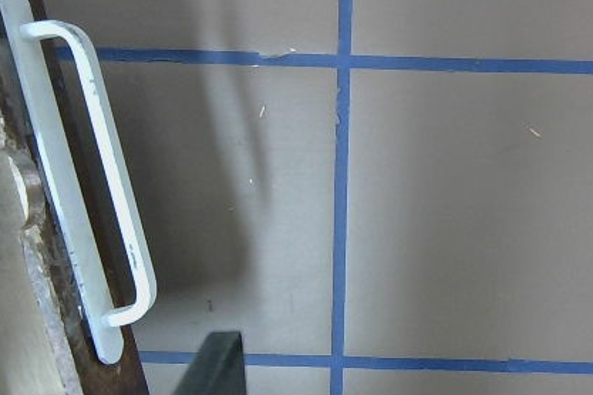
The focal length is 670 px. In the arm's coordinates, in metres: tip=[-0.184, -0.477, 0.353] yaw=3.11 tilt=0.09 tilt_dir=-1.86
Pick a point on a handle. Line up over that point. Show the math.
Handle: at (24, 31)
Where the gripper would land: (411, 181)
Offset right in the picture ≈ -0.200 m
Offset up in the picture ≈ 0.099 m
Picture right, in the arm's axes = (cos(yaw), sin(yaw)) = (cos(3.11), sin(3.11)) = (-1.000, 0.032)
Picture up, in the arm's axes = (-sin(yaw), cos(yaw)) = (-0.032, -1.000)
Move = offset right × picture right + offset up × picture up = -0.200 × (-1.000, 0.032) + 0.099 × (-0.032, -1.000) = (0.197, -0.105) m
Target = tip + move = (-0.184, -0.477) + (0.197, -0.105) = (0.013, -0.582) m
Length of the move = √(0.197² + (-0.105)²) = 0.223 m
Lined up already (within 0.02 m)? 0.223 ≥ 0.02, so no
